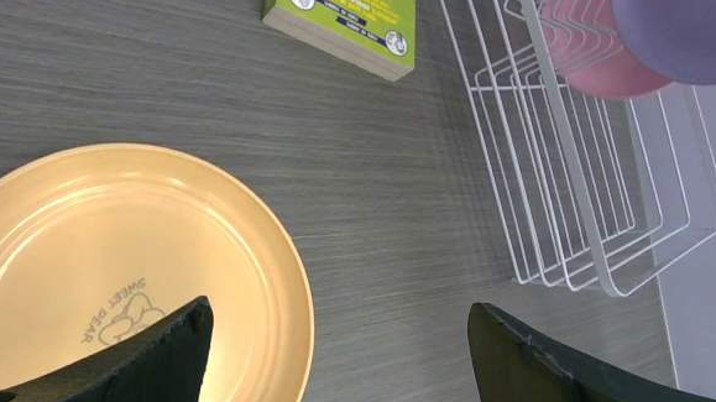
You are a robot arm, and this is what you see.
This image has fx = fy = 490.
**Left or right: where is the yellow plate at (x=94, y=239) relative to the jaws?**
To center on the yellow plate at (x=94, y=239), the arm must translate left.

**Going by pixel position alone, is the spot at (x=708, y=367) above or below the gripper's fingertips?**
In the 2D image, the spot at (x=708, y=367) is below the gripper's fingertips.

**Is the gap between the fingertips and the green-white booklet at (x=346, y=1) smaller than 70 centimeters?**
yes

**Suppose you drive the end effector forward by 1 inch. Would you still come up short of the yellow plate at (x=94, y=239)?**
yes

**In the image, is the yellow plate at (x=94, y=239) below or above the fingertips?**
The yellow plate at (x=94, y=239) appears above the fingertips in the image.

